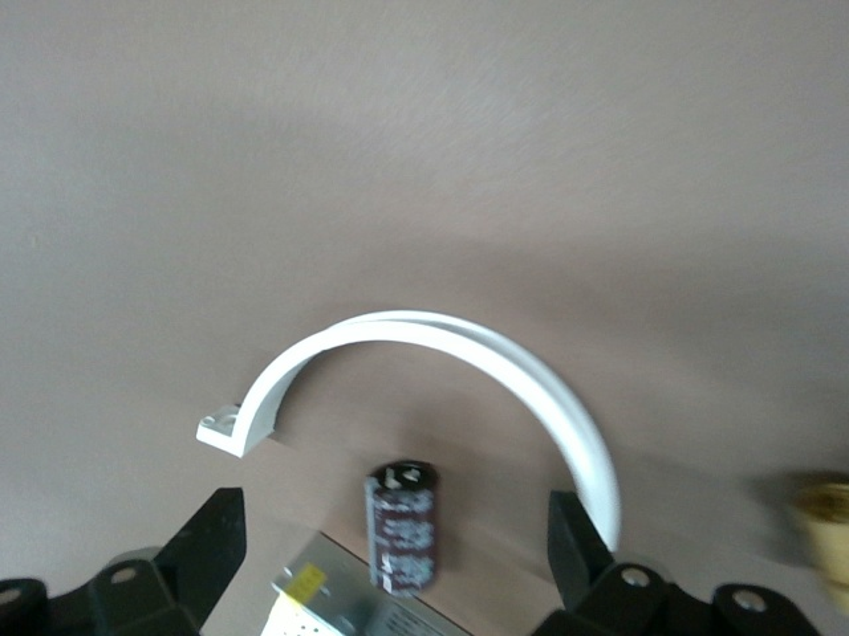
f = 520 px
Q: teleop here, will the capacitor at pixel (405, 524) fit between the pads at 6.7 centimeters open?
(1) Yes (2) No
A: 1
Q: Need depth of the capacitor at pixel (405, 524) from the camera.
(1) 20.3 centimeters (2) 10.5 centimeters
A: 1
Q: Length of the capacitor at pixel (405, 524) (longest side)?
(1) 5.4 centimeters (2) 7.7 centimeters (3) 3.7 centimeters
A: 1
